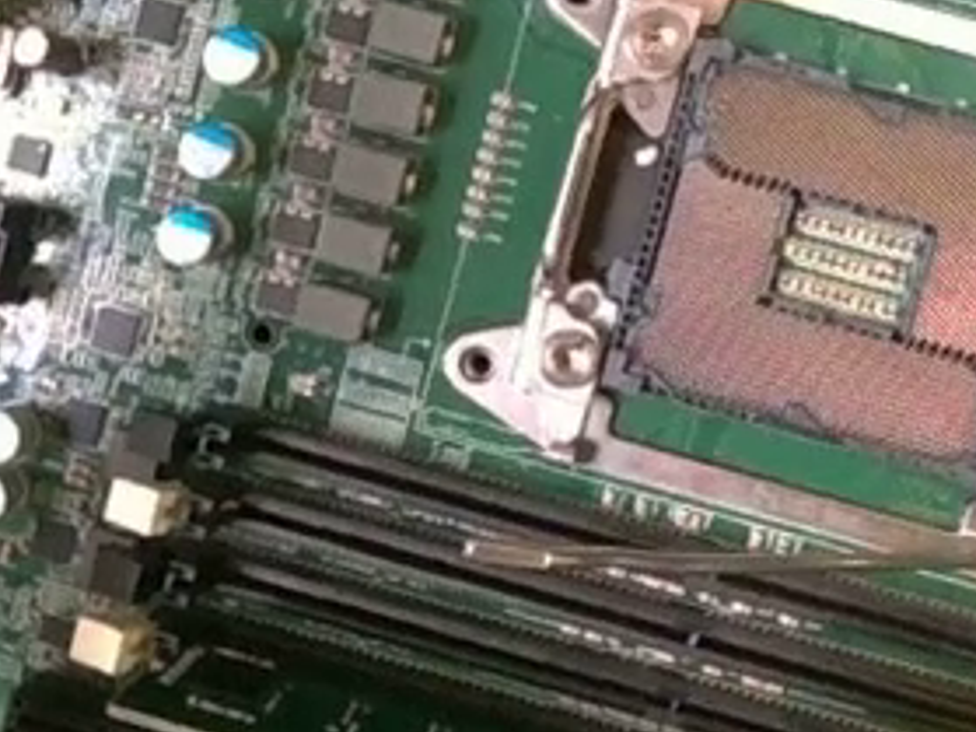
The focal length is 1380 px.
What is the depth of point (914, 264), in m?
0.196
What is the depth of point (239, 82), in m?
0.195
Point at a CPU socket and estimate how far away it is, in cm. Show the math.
Position in the image: (932, 285)
Opposite edges: (784, 528), (929, 8)
Apparent size = sqrt((929 - 784)**2 + (528 - 8)**2) = 540 px
Real size ~ 7.7 cm
Distance = focal length * real size / apparent size = 1380 * 7.7 / 540 = 19.7 cm
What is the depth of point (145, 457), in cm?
18.7
